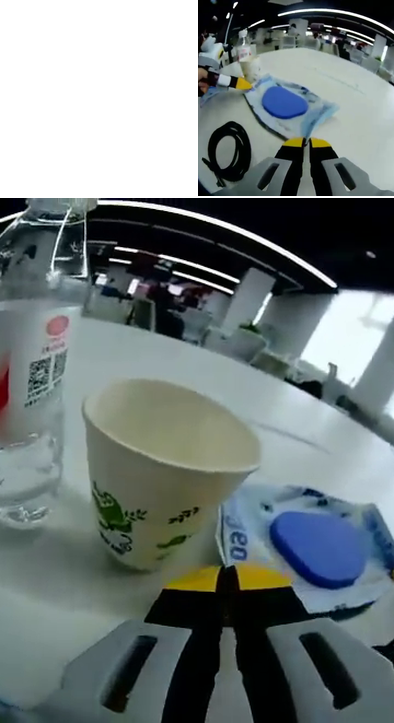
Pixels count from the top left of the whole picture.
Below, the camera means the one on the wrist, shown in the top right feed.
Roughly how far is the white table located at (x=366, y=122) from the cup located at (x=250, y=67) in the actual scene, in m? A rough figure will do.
0.33 m
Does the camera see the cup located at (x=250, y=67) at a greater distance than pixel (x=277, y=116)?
yep
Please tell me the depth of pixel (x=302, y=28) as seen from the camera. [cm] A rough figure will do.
380 cm
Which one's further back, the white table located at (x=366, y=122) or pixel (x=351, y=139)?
the white table located at (x=366, y=122)
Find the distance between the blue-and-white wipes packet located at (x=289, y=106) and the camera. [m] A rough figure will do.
0.17 m
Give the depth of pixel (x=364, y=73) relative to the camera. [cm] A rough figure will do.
46 cm
